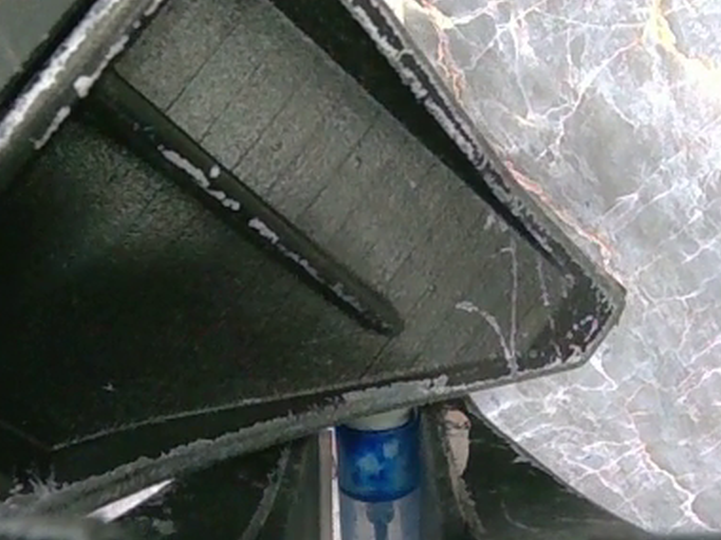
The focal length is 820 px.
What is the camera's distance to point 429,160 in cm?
9.8

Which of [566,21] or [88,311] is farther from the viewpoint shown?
[566,21]

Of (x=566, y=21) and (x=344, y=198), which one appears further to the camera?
(x=566, y=21)

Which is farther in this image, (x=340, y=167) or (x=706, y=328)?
(x=706, y=328)

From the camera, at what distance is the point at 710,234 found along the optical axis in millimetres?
253

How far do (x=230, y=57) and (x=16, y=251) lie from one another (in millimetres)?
29

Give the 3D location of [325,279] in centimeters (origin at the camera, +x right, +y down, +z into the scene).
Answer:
(-0.4, 0.1, 9.5)

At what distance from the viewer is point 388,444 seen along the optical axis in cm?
9.8

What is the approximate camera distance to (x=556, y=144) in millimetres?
257

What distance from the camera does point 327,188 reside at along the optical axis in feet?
0.306

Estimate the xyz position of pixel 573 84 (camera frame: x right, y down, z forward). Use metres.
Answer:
(0.065, -0.057, 0.248)

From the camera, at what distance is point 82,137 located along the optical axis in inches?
3.19

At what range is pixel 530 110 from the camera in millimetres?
255

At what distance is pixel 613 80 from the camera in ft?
0.804

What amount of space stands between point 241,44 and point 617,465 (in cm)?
25.0

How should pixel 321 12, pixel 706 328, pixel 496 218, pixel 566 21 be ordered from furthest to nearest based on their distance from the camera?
pixel 706 328
pixel 566 21
pixel 496 218
pixel 321 12

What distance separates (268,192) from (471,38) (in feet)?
0.588

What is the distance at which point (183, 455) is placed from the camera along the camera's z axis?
90mm

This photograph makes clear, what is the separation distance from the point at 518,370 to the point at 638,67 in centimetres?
16.3

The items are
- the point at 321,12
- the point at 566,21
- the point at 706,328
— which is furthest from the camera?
the point at 706,328

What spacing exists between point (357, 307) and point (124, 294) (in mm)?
27

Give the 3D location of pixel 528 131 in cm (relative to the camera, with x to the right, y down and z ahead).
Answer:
(5.3, -4.4, 25.8)
